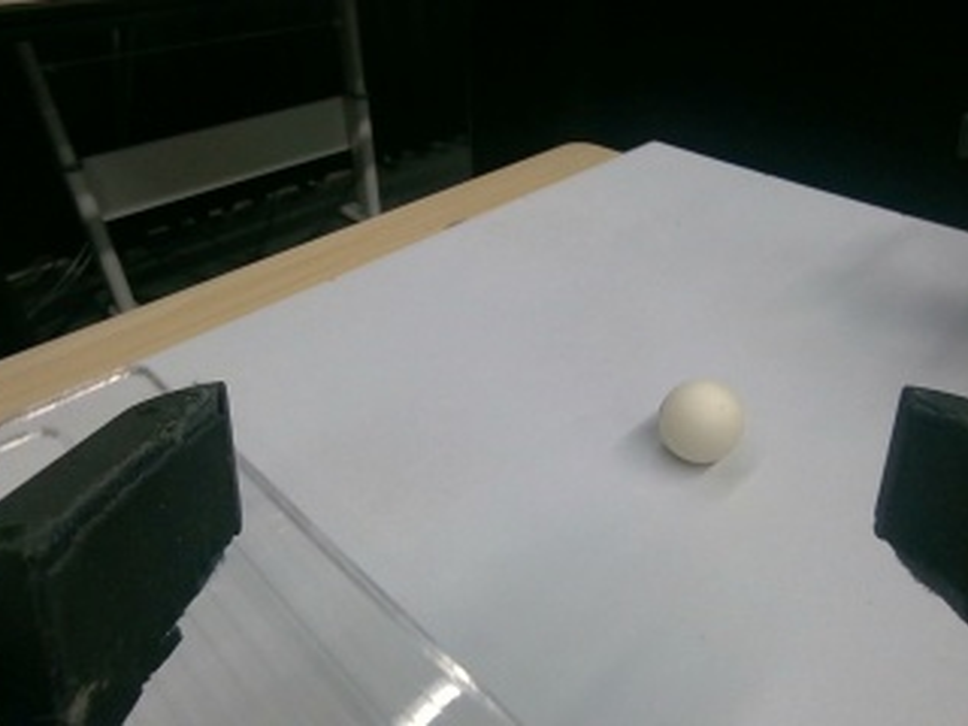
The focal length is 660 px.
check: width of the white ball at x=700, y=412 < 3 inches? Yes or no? Yes
